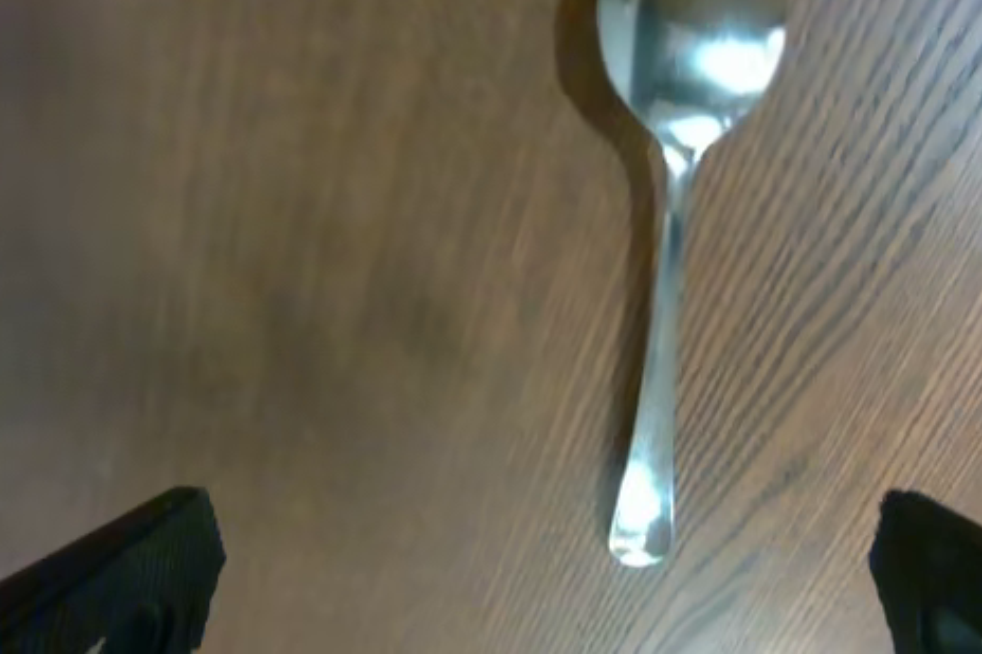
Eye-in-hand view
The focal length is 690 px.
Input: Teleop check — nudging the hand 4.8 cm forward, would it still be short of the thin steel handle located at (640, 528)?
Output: yes
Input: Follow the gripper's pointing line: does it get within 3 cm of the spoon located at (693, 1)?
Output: no
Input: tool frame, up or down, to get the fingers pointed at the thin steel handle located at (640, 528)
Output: down
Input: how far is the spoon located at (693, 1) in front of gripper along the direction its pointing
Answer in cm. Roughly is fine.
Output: 10 cm
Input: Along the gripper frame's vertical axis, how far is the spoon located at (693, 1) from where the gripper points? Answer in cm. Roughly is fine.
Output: 6 cm up
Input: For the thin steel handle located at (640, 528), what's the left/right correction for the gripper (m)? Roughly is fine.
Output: 0.03 m right
